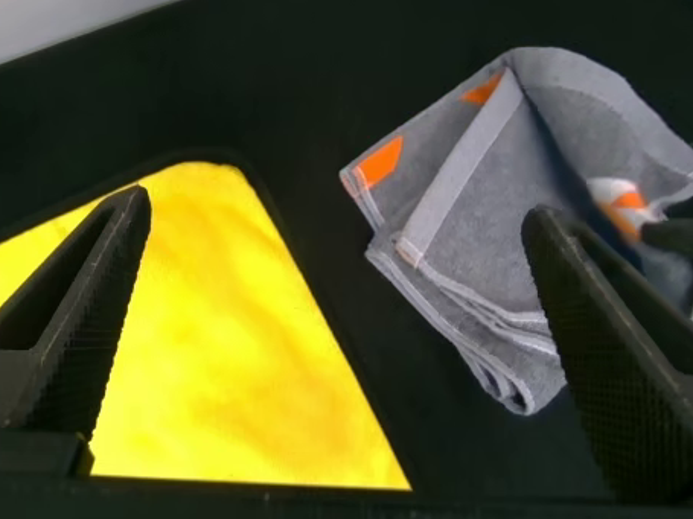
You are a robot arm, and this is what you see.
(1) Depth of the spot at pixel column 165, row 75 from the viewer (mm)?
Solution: 322
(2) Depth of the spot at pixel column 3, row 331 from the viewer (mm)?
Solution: 76
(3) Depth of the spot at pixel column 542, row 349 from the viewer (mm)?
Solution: 333
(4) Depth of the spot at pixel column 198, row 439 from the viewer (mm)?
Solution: 266
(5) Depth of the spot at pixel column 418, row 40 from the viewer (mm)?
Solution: 385
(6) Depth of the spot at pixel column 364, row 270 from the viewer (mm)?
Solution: 327
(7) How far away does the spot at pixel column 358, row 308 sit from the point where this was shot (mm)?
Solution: 319
